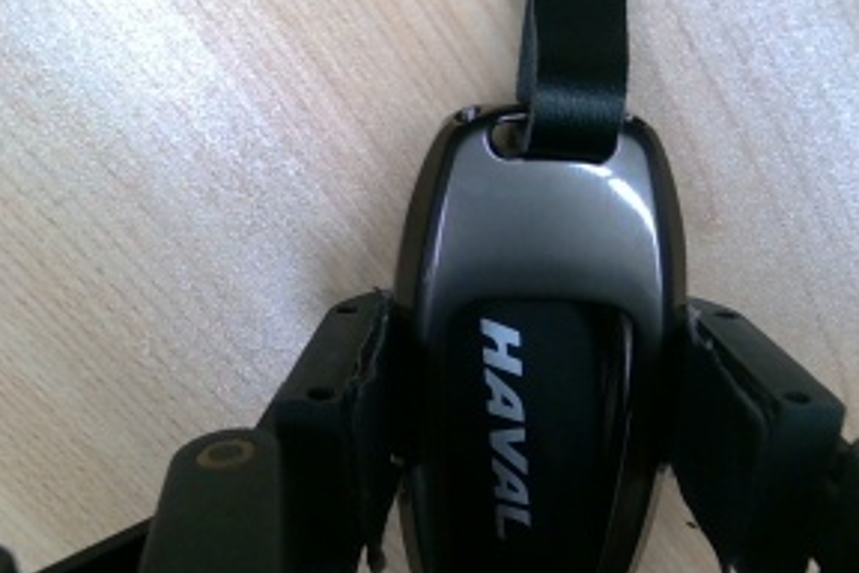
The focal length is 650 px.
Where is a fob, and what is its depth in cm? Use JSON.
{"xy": [541, 285], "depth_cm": 7.9}
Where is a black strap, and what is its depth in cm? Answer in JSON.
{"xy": [571, 76], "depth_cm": 7.2}
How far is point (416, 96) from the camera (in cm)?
9.8
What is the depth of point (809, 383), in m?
0.071
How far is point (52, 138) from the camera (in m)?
0.099
